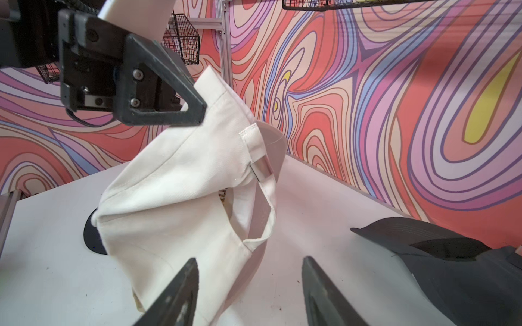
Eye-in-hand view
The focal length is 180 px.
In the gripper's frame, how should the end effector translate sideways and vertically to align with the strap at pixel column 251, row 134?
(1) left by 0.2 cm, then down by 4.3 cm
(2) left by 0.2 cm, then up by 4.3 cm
2
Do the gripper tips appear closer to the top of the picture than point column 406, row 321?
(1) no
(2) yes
2
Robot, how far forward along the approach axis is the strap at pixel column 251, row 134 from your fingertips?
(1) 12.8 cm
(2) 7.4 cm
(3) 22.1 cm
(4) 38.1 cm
2
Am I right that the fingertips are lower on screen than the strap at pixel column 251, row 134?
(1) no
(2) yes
2
